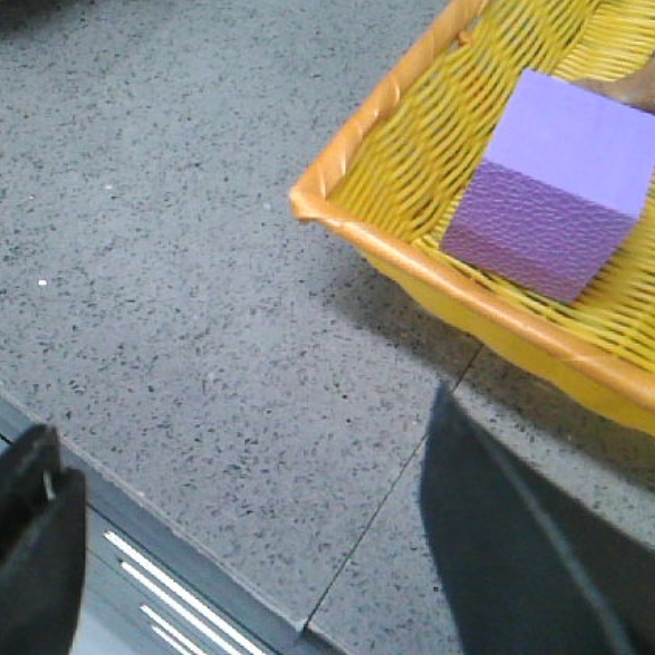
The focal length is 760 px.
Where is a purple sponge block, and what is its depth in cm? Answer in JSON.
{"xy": [555, 197], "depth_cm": 28.7}
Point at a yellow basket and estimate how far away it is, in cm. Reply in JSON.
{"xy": [569, 3], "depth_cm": 42.4}
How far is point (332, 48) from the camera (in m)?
0.445
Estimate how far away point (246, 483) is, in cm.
29.6
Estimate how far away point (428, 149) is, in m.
0.344
